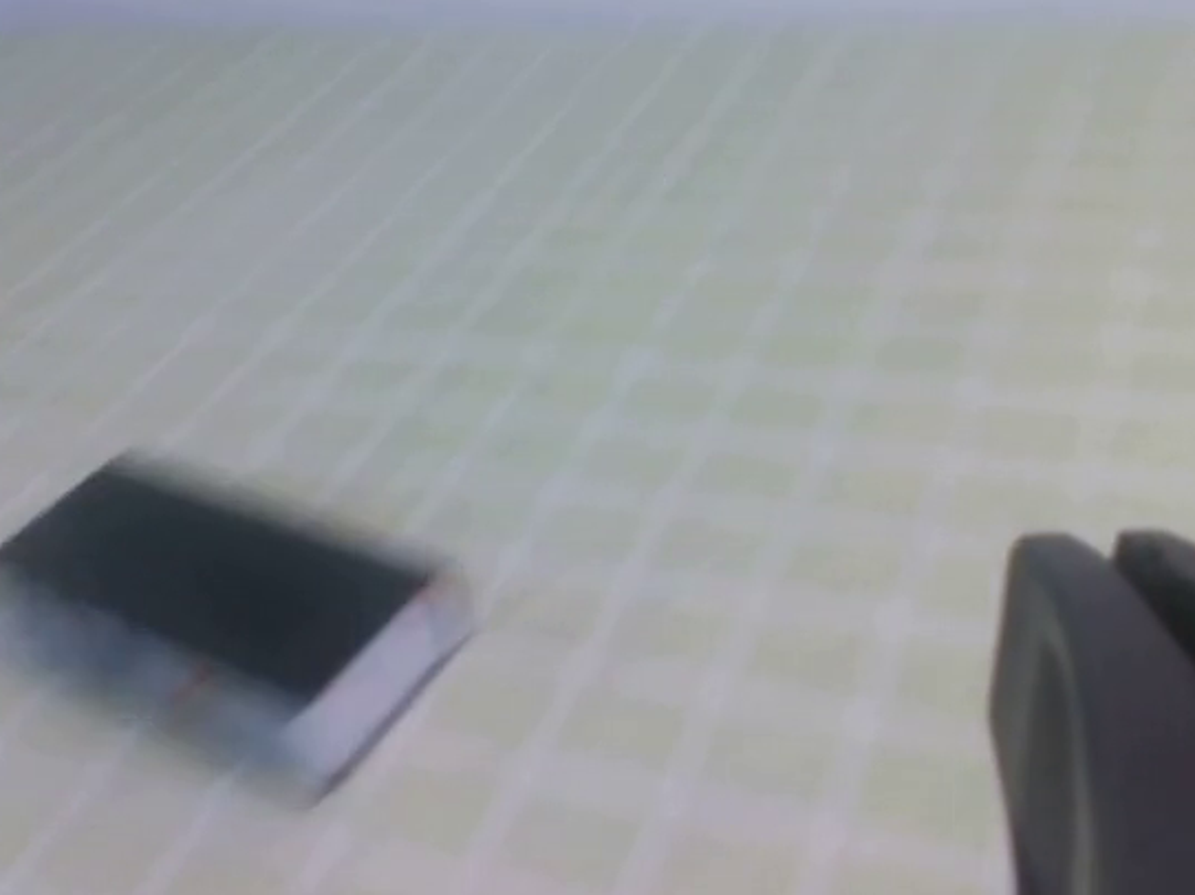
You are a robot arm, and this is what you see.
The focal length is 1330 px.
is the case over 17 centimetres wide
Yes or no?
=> No
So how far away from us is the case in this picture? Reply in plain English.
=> Looking through the camera, the case is about 45.8 centimetres away.
